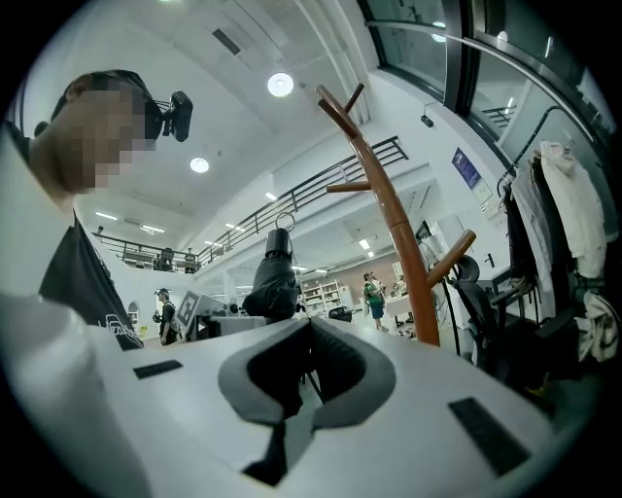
Check whether the point at (447, 245) lies at a greater depth than the stand seen at (389, 223). Yes or no?
yes
Check whether the point at (328, 146) lies at a greater depth than the umbrella seen at (275, 282). Yes or no?
yes
Check whether the point at (343, 145) lies at a greater depth than the point at (250, 171). Yes or no?
no
Find the distance between the point at (250, 249) and the camera. (in m) Leave out the unit.
3.40
Using depth, how far is the stand seen at (389, 223) from the umbrella seen at (275, 282) (m)? Leave out the unit.
0.18
